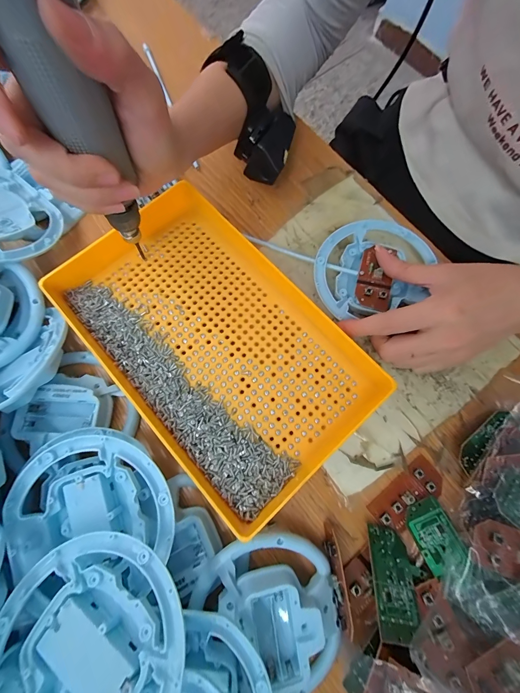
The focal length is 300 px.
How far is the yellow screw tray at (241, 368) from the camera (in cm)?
23.8
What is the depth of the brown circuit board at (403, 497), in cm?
22.6
